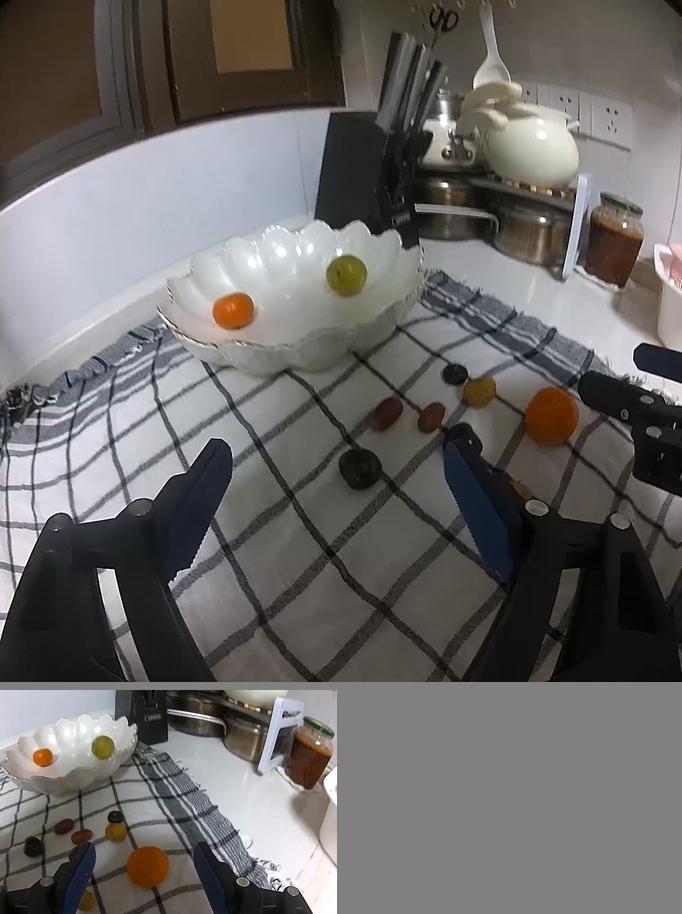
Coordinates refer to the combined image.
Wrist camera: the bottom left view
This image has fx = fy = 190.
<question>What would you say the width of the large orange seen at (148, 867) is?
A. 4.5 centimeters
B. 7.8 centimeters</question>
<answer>A.</answer>
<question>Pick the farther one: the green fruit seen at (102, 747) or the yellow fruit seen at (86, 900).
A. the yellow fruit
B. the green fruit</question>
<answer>B.</answer>
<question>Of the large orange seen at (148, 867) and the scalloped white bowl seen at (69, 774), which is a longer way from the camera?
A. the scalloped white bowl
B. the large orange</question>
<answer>A.</answer>
